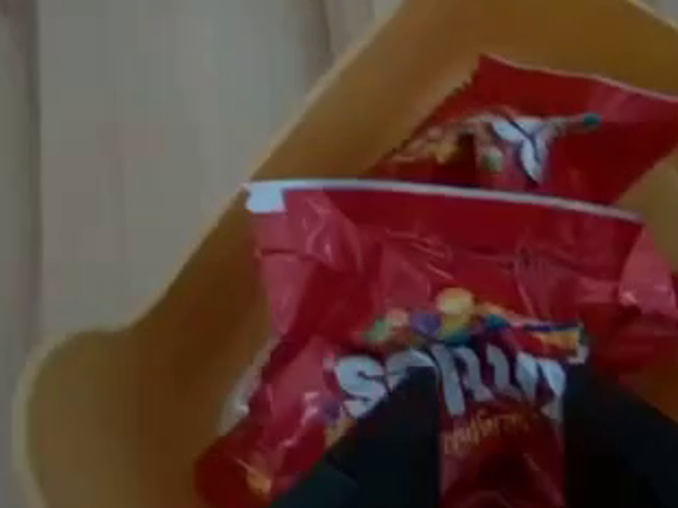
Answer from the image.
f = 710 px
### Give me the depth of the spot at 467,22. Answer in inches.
Depth: 6.5in.

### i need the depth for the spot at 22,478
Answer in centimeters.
Approximately 10.9cm.

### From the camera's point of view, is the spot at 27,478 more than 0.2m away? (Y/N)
N.

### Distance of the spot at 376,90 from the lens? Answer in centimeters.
I'd estimate 15.9cm.

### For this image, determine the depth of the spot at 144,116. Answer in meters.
Somewhere near 0.195m.

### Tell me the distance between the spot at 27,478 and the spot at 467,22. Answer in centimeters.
Best guess: 12.8cm.

